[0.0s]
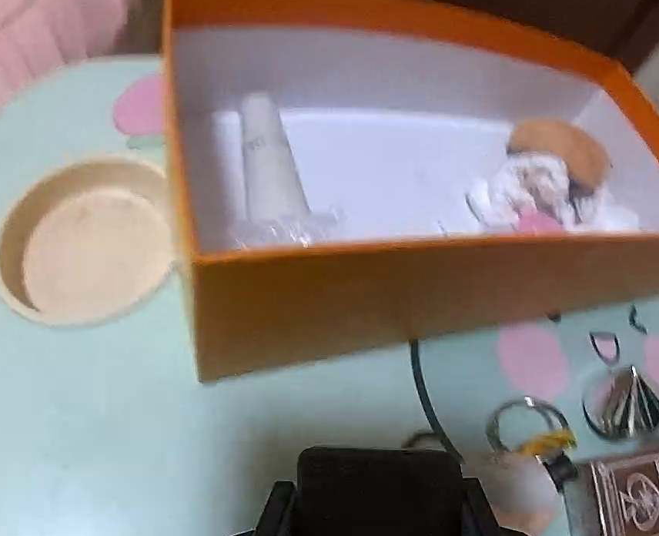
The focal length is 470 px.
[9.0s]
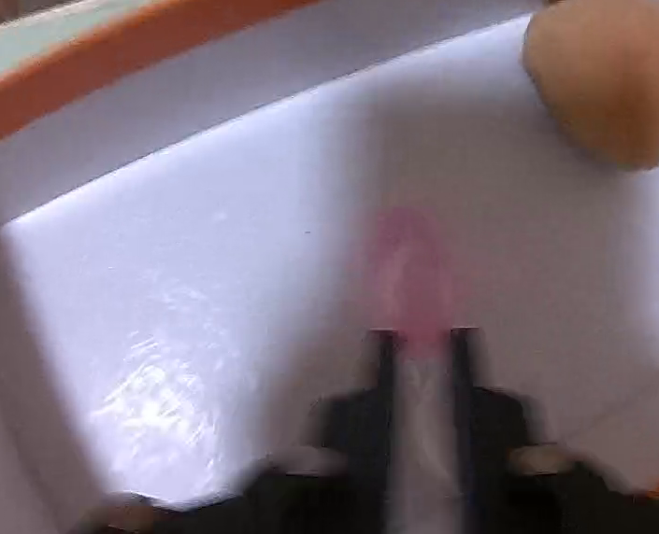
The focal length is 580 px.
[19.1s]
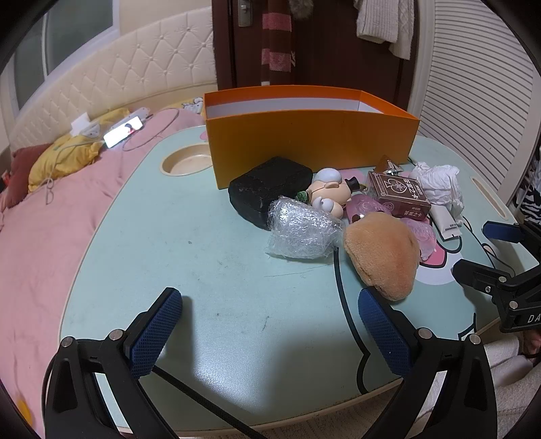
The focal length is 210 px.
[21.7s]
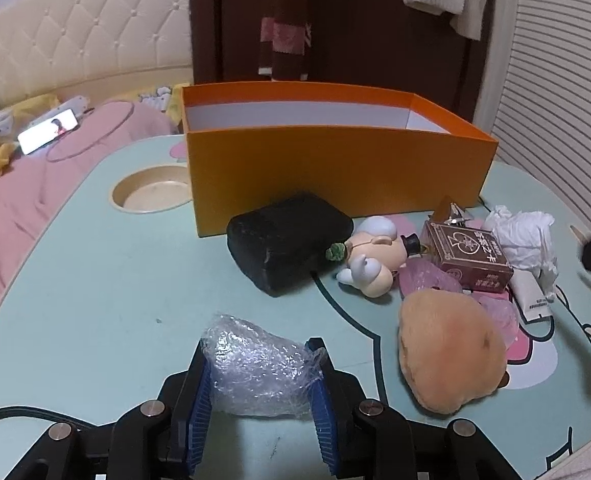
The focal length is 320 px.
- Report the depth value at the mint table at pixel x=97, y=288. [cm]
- About 14.1 centimeters.
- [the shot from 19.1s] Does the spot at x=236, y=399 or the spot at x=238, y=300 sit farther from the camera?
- The spot at x=238, y=300.
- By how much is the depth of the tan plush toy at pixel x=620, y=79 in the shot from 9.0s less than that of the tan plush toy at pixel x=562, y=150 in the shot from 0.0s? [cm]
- 9.1 centimeters.
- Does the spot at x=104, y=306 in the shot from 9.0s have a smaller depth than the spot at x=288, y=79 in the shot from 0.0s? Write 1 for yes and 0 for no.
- 1
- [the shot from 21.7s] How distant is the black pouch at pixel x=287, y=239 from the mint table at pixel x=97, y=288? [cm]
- About 10.3 centimeters.
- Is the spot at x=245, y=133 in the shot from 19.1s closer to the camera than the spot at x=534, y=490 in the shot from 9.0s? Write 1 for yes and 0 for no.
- 0
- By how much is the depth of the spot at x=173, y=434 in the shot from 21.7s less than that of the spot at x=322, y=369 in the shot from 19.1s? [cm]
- 2.2 centimeters.
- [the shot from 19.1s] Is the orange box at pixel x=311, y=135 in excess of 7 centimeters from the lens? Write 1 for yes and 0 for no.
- 1
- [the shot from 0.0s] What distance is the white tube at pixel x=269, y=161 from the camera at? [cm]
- About 17.9 centimeters.
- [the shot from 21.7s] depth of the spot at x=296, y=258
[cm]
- About 14.0 centimeters.
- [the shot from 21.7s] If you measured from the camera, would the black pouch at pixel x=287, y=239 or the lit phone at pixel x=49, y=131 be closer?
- The black pouch.
